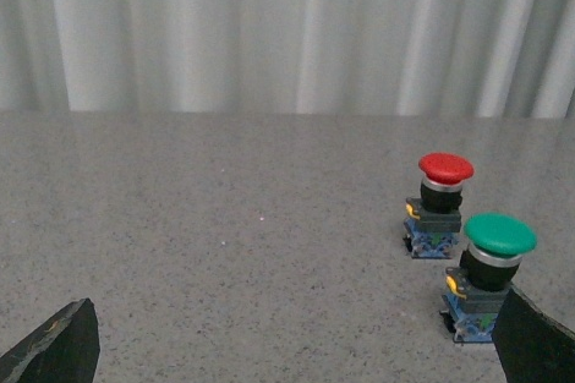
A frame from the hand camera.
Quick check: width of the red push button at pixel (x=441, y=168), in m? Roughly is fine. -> Roughly 0.04m.
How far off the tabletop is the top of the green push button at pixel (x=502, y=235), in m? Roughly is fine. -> Its top is 0.07m up.
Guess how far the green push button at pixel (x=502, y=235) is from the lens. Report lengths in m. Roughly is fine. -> Looks like 0.27m.
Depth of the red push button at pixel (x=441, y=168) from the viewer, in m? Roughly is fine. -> Close to 0.35m.
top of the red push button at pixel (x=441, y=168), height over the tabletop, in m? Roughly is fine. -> It reaches 0.08m.
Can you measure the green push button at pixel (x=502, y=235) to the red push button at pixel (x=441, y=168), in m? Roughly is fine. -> They're about 0.09m apart.
